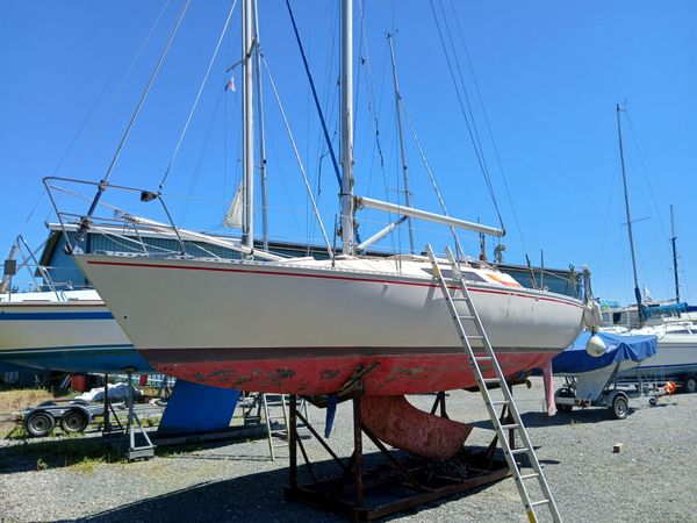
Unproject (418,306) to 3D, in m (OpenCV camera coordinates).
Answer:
(0.69, 0.44, 5.45)

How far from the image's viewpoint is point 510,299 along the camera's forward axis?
641cm

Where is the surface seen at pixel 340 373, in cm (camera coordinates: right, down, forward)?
(-7, 108, 533)

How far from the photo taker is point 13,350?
31.3 feet

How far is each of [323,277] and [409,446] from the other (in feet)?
8.27

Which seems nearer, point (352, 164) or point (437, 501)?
point (437, 501)

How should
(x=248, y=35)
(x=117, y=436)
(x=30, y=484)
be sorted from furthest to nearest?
(x=248, y=35) > (x=117, y=436) > (x=30, y=484)

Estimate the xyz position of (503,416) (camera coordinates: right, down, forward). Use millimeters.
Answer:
(2084, 2084, 7406)

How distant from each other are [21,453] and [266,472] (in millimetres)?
4224

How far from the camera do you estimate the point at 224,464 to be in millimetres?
7680

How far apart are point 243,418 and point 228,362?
7.17 meters

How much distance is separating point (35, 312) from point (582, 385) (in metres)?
11.0

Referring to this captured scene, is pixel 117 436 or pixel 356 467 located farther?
pixel 117 436

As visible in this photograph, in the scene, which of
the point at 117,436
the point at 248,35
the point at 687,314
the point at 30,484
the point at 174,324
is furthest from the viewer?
the point at 687,314

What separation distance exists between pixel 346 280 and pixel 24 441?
23.6 feet

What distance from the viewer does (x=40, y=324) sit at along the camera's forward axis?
9.51m

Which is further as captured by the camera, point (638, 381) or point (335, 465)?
point (638, 381)

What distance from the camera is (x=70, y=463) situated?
771cm

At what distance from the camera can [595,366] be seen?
37.9 feet

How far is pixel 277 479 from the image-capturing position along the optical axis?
6.75 meters

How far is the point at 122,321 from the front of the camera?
4.53 meters

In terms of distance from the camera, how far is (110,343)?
9.73m

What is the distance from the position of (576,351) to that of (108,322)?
30.2ft
